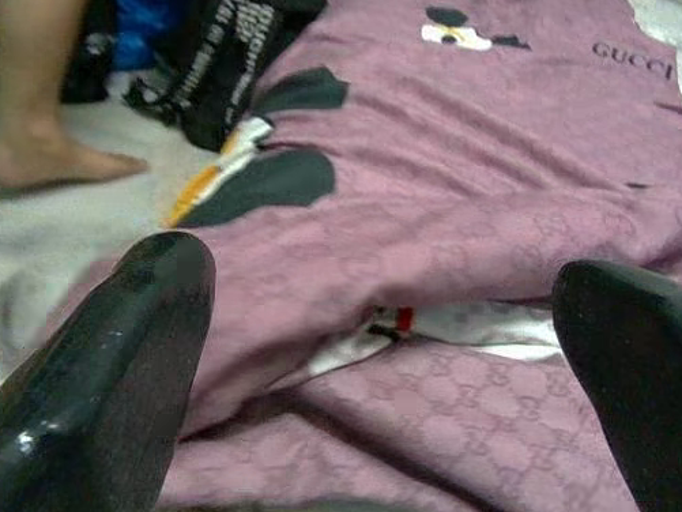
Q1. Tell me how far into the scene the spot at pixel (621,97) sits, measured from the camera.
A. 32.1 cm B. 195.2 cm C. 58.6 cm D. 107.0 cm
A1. C

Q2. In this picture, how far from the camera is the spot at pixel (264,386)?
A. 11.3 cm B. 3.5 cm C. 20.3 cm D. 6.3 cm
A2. C

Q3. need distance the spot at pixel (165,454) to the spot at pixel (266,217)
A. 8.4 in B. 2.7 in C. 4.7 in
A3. A

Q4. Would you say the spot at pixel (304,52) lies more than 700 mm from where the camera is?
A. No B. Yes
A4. A

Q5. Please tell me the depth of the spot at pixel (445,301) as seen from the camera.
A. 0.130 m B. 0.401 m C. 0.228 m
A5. C

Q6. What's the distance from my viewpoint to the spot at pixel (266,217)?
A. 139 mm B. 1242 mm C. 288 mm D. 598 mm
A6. C

